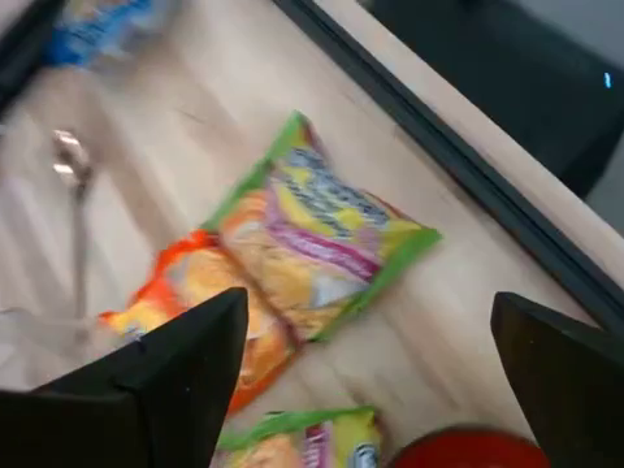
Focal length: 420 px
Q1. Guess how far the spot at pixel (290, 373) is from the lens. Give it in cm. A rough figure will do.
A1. 31

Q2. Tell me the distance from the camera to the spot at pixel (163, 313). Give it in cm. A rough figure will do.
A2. 32

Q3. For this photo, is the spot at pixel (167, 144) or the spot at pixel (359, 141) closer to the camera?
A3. spot at pixel (359, 141)

